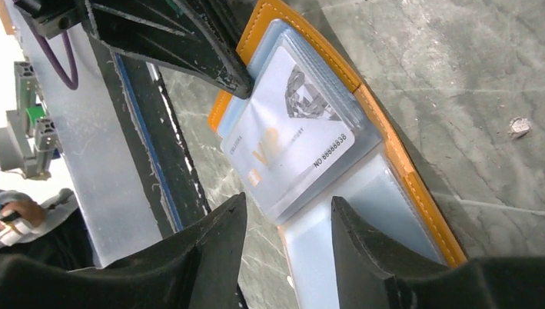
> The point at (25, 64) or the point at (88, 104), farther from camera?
point at (25, 64)
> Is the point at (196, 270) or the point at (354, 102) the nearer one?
point at (196, 270)
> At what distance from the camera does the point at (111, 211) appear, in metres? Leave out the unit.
0.516
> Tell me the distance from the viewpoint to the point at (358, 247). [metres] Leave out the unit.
0.084
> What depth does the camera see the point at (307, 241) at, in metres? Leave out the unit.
0.169
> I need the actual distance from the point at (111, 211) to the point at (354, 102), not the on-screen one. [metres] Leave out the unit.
0.481
